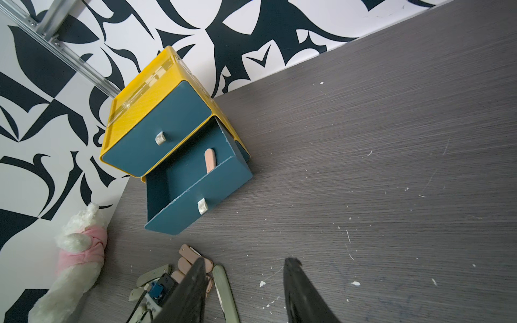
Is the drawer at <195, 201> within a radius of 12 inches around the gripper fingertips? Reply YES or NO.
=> YES
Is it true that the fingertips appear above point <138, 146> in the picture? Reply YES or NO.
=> NO
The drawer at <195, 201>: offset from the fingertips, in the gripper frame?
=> left 3.5 inches, down 3.8 inches and forward 6.8 inches
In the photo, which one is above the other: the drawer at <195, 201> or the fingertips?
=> the drawer at <195, 201>
